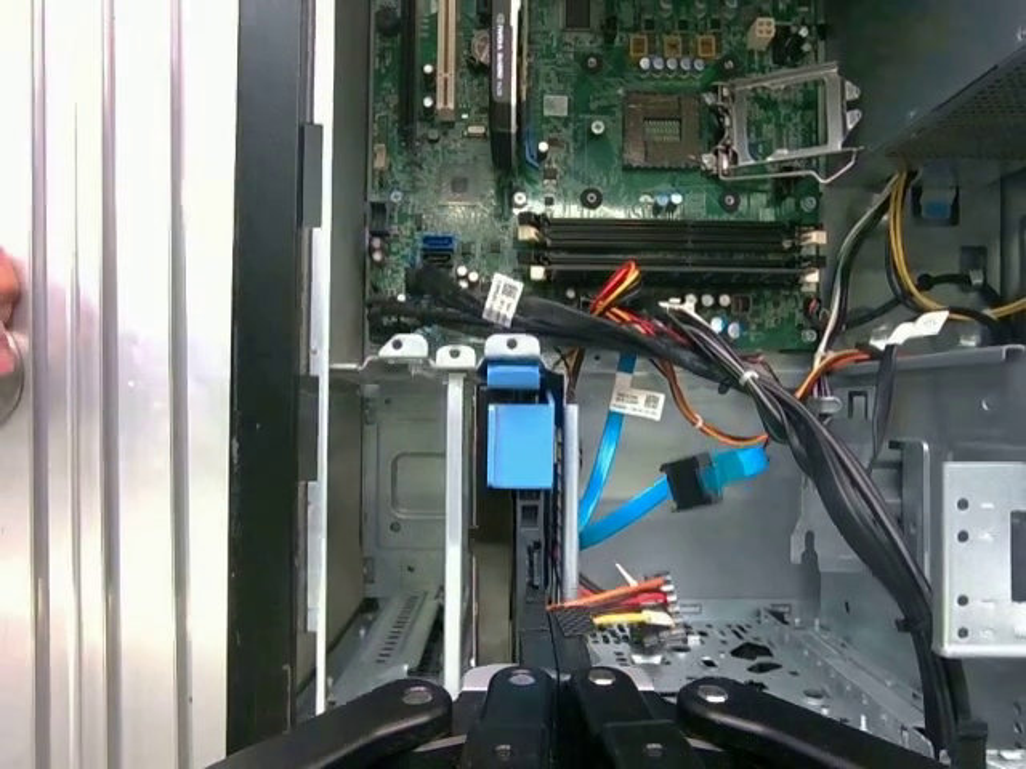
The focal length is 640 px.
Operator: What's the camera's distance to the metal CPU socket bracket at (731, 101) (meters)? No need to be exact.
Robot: 0.34 m
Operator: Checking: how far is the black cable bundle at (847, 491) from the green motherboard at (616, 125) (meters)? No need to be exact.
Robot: 0.22 m
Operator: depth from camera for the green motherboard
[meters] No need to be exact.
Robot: 0.34 m
